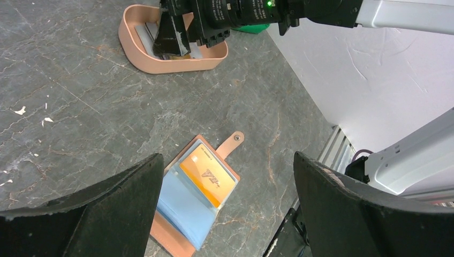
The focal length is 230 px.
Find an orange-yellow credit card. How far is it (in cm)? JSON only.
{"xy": [201, 166], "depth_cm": 34.4}
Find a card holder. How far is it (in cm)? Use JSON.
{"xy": [166, 234], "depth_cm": 28.4}
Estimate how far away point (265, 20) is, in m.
0.28
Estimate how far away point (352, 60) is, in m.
0.62
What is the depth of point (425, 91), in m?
0.56
